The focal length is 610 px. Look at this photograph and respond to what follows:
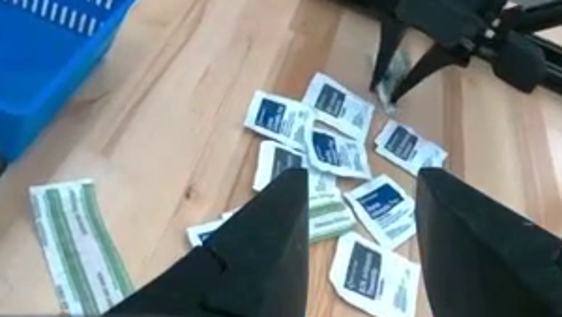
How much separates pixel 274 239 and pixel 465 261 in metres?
0.026

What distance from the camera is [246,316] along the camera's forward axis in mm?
60

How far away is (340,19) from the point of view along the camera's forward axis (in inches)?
22.69

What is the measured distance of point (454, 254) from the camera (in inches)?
3.41

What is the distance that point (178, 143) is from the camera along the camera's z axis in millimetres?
398

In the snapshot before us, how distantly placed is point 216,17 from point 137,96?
0.423 feet

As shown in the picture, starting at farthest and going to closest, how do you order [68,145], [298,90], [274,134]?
[298,90] → [274,134] → [68,145]

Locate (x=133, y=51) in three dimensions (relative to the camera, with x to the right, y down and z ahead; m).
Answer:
(-0.107, -0.079, 0.444)

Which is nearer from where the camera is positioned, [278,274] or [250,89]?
[278,274]

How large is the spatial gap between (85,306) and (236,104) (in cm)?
18.8

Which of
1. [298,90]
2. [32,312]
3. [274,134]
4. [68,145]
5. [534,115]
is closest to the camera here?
[32,312]

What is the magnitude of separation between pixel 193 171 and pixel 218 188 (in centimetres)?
1.9

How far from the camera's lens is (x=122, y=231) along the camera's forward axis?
0.340 m

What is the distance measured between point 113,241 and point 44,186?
0.159ft

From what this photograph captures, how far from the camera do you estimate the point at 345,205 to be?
0.406 meters

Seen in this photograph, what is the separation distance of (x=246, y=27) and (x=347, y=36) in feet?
0.338

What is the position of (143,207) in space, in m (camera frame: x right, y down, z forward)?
(-0.078, 0.027, 0.354)

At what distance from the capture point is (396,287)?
374 mm

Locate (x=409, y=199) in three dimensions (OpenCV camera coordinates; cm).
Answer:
(9.1, 2.9, 43.3)

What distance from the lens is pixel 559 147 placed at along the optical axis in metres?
0.554

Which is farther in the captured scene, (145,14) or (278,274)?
(145,14)

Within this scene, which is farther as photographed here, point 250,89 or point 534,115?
point 534,115

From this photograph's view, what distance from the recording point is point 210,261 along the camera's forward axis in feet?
0.238
